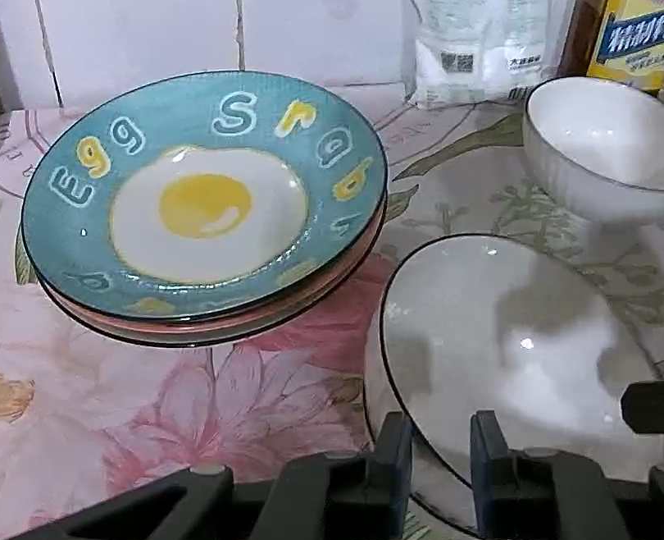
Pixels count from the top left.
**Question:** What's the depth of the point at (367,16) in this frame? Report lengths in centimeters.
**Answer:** The depth is 42.9 cm.

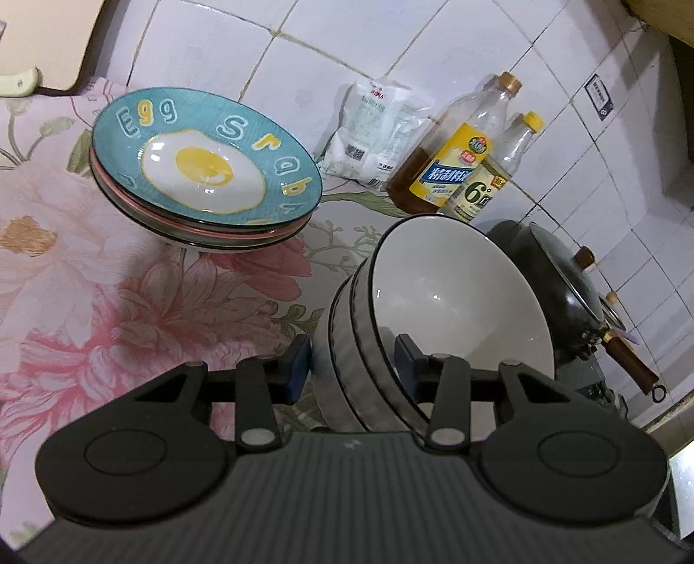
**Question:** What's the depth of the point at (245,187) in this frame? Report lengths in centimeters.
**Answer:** The depth is 25.1 cm.

